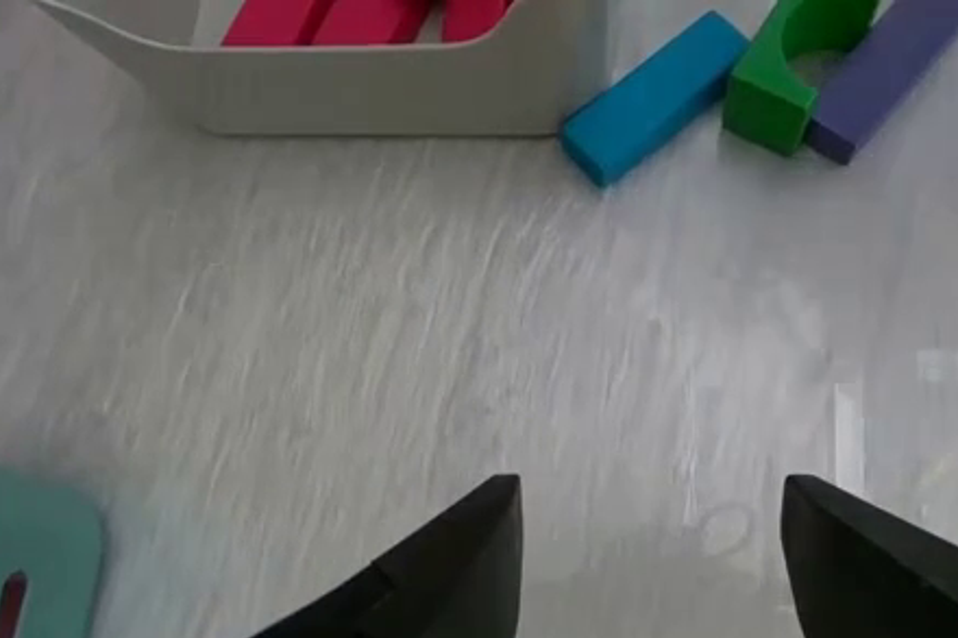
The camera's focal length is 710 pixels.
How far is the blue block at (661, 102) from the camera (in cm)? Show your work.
True size ≈ 2.7 cm
Opposite edges: (636, 69), (681, 128)
Size in pixels = √((681 - 636)² + (128 - 69)²) = 74 px
Distance from the camera = focal length · true size / size in pixels = 710 · 2.7 / 74 = 25.9 cm
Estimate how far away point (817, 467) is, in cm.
23.8
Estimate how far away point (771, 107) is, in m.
0.246
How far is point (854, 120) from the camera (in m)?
0.250
